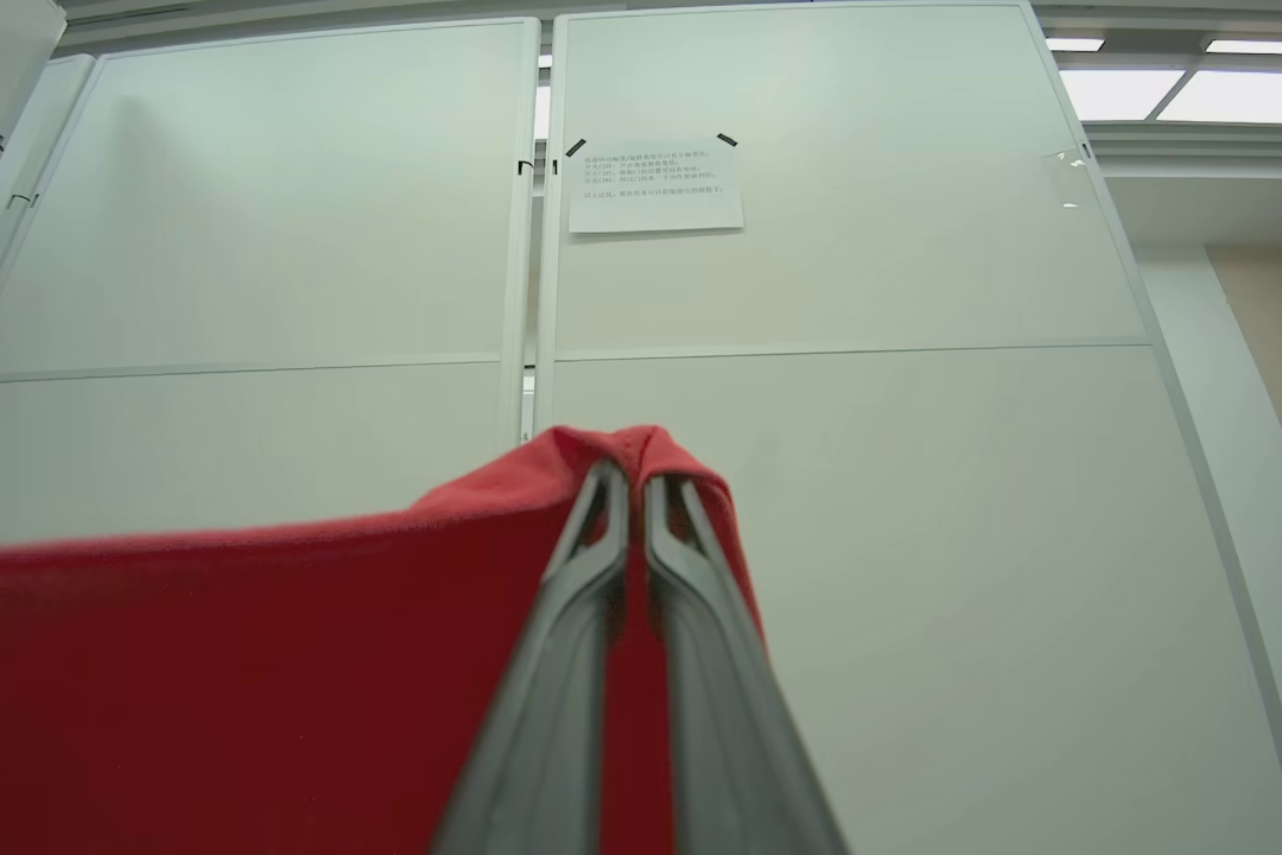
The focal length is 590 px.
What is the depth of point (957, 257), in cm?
98.4
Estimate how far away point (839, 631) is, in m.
0.78
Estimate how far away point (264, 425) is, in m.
0.93
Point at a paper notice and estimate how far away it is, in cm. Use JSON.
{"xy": [654, 189], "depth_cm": 106.6}
